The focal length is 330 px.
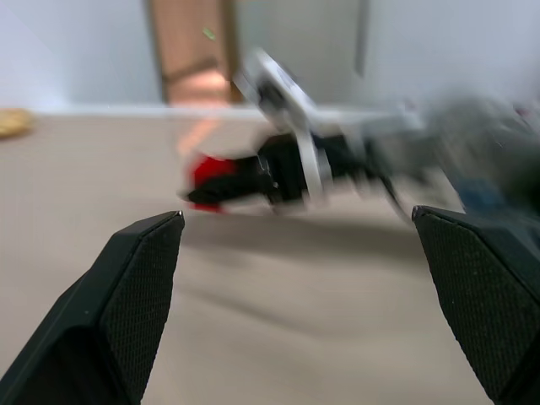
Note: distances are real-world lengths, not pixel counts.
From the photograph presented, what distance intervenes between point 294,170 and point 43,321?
209 mm

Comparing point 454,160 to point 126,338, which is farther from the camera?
point 454,160

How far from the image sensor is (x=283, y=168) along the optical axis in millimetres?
254

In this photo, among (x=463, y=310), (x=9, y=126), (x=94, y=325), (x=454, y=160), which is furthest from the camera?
(x=9, y=126)

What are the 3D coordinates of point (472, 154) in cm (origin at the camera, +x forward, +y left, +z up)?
(23.2, -14.3, 3.4)

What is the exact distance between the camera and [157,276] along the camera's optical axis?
7.9cm

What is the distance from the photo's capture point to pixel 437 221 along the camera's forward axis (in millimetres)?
88

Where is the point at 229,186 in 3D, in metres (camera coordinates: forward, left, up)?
(0.271, 0.033, 0.014)

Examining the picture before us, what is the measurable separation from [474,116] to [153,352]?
0.257 m

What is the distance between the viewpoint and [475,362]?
2.83 inches

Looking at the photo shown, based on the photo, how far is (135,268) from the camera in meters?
0.067

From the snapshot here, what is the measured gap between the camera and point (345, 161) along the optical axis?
0.254 m

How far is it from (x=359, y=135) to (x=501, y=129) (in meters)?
0.095

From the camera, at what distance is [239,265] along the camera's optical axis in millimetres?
281

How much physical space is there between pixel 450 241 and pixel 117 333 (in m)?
0.077

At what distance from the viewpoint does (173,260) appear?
0.304 feet

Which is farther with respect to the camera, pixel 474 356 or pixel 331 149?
pixel 331 149

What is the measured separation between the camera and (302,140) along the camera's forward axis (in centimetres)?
25.1

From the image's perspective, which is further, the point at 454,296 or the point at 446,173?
the point at 446,173

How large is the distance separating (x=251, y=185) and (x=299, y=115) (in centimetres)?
6.6

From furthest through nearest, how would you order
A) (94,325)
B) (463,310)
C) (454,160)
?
1. (454,160)
2. (463,310)
3. (94,325)

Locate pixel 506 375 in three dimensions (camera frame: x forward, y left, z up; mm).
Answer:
(63, -45, -33)
